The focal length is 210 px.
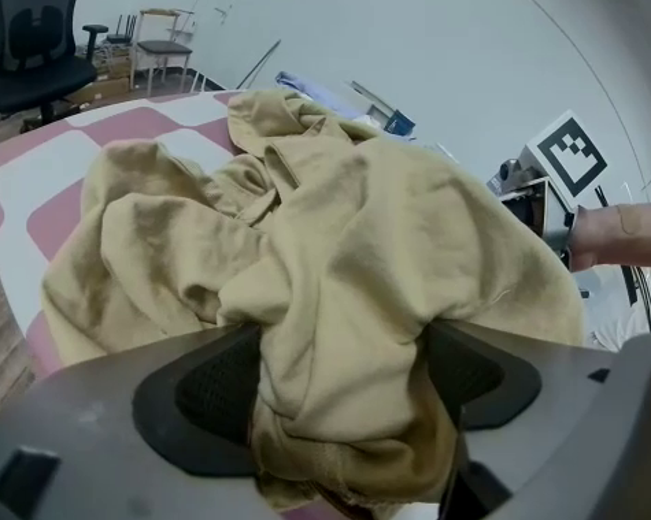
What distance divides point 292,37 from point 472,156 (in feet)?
5.549

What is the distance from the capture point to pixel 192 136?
0.175 metres

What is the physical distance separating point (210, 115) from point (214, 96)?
0.218 ft

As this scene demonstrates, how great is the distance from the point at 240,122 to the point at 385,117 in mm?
586

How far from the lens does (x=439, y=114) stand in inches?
43.33

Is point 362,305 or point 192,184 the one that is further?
point 192,184

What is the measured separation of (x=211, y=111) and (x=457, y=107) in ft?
5.181

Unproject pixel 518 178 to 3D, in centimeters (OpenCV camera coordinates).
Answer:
(18.0, -6.9, 13.6)

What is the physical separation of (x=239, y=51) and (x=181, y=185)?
2182 mm

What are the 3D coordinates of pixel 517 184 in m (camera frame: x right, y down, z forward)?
(0.178, -0.064, 0.138)

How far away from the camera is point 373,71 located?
1.065m

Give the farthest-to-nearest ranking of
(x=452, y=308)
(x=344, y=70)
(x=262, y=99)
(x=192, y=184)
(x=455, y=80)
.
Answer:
(x=344, y=70) → (x=455, y=80) → (x=262, y=99) → (x=192, y=184) → (x=452, y=308)

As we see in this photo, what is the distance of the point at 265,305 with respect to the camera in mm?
94

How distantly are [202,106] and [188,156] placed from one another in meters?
0.116

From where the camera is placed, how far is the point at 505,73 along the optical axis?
0.722 meters

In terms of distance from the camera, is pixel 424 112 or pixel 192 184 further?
pixel 424 112

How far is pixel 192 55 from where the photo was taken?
1.306m

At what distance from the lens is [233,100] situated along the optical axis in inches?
7.84

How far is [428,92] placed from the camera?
1.030 metres

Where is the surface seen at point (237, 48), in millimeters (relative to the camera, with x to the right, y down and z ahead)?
(-836, -1817, 1189)

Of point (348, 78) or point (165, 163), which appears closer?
point (165, 163)

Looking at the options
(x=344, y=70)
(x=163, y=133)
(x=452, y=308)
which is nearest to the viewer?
(x=452, y=308)

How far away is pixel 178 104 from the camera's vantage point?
0.183 metres
